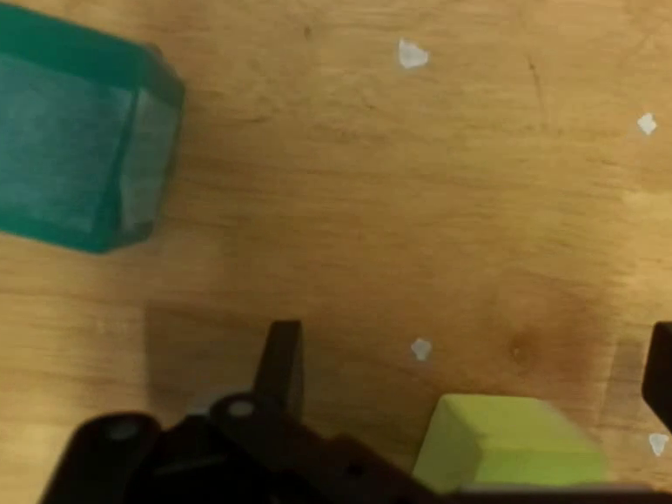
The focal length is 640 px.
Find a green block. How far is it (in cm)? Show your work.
Position in the image: (55, 136)
Edges: (35, 240), (91, 28)
Span in pixels = sqrt((91 - 35)^2 + (240 - 28)^2) = 219 px
Physical span: about 3.9 cm
Distance from the camera = focal length * physical span / span in pixels = 640 * 3.9 / 219 = 11.4 cm
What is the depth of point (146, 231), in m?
0.143
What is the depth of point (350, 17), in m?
0.155
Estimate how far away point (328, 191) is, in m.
0.160
